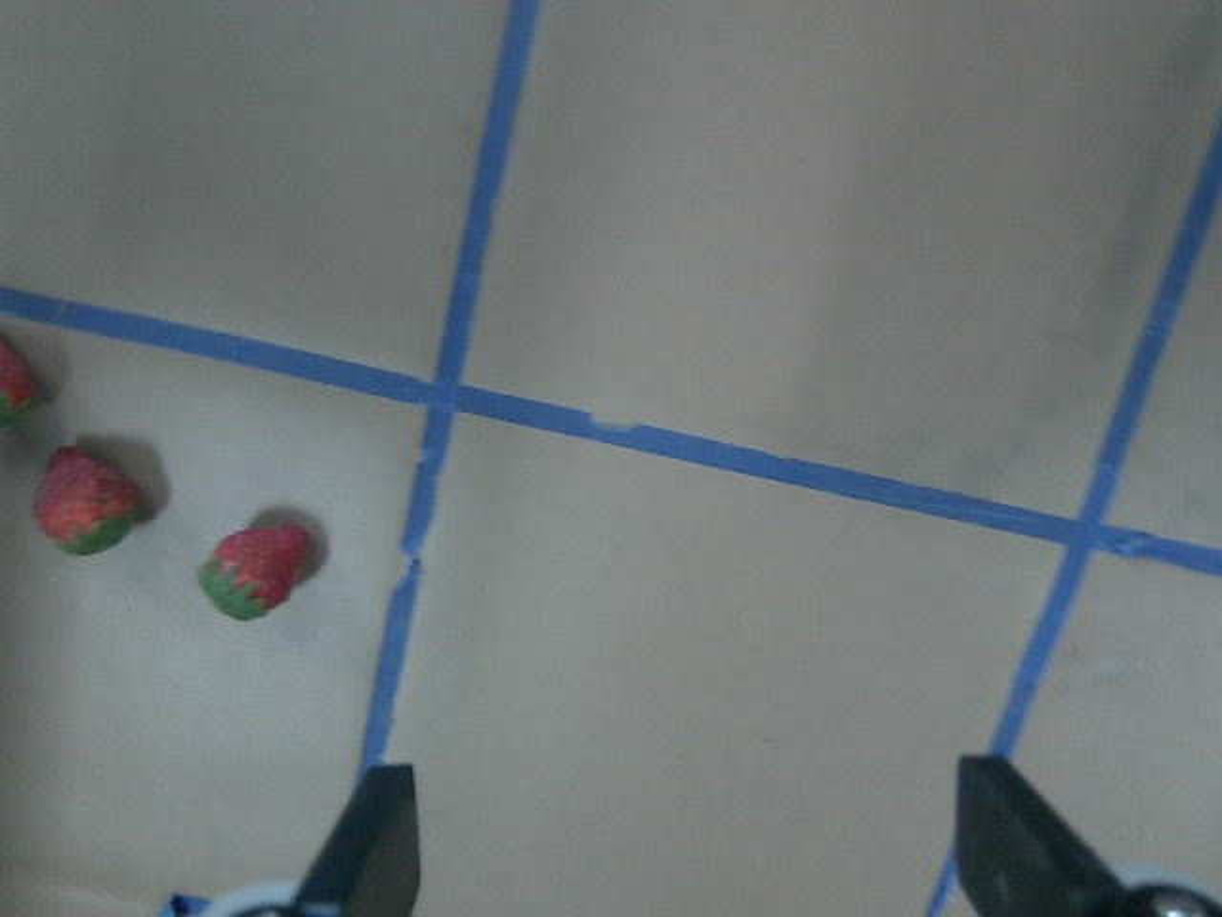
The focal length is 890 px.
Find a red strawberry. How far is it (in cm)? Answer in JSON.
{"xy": [252, 572], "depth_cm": 30.7}
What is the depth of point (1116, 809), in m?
0.357
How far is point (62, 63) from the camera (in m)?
0.295
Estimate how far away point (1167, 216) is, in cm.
30.3
